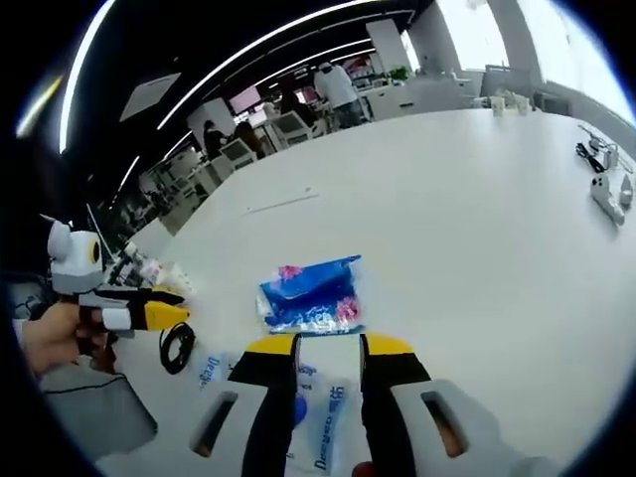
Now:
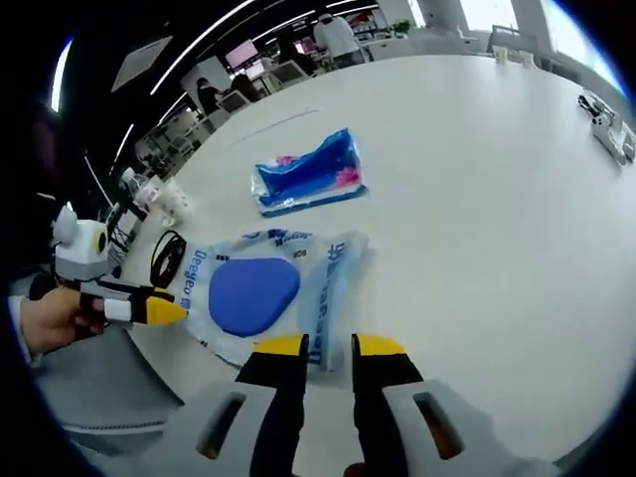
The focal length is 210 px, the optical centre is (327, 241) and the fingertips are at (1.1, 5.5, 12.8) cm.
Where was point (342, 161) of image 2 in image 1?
[343, 289]
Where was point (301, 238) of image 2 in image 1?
[307, 373]
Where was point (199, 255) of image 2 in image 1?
[212, 362]
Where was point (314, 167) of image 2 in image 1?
[316, 294]
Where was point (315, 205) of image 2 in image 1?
[319, 335]
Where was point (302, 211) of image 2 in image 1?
[307, 338]
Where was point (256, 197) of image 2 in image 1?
[262, 317]
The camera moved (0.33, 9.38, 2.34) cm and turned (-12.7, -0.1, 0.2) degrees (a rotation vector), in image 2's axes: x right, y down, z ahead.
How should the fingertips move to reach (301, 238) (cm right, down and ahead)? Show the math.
Match in image 1: (307, 373)
Lens distortion: too large to triangulate
Depth ≈ 18.5 cm
Right of the camera = (x - centre x) × depth / focal length = (301 - 327) × 18.5 / 210 = -2.3 cm
Down from the camera = (y - centre y) × depth / focal length = (238 - 241) × 18.5 / 210 = -0.3 cm
From the fingertips = (right, down, depth) - fingertips = (-2.3, -0.3, 18.5) - (1.1, 5.5, 12.8) = (-3.4, -5.8, 5.7) cm
Between the fingers? no
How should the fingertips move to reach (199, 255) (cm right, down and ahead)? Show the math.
Match in image 1: (212, 362)
Lens distortion: too large to triangulate
Depth ≈ 22.3 cm
Right of the camera ≈ -15.8 cm
Down from the camera ≈ 1.7 cm
From the fingertips = (right, down, depth) - fingertips = (-15.8, 1.7, 22.3) - (1.1, 5.5, 12.8) = (-16.9, -3.8, 9.5) cm
Between the fingers? no
